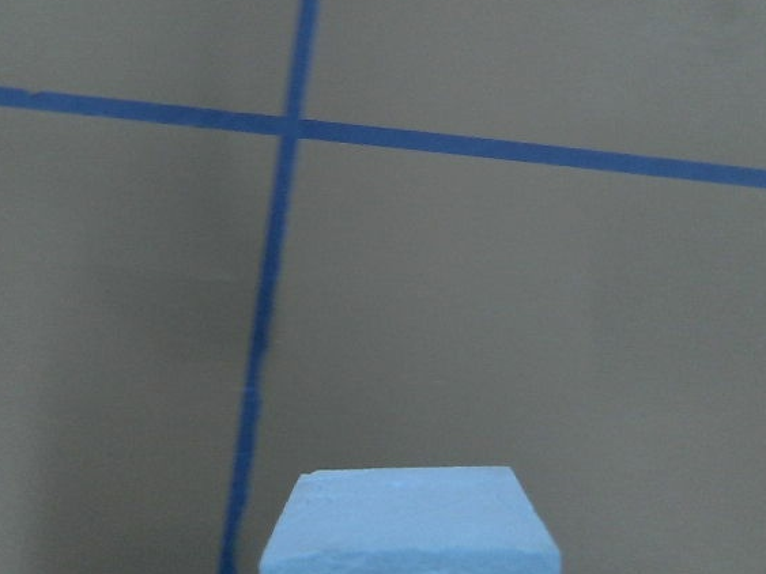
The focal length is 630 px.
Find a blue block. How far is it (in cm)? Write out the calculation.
Pixel: (377, 532)
Opposite edges: (274, 533), (547, 533)
Size in pixels = 547 - 274 = 273 px
True size ≈ 6.0 cm
Distance from the camera = focal length × true size / size in pixels = 630 × 6.0 / 273 = 13.8 cm
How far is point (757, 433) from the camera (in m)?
0.339
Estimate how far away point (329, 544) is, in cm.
13.4
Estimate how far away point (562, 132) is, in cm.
33.5
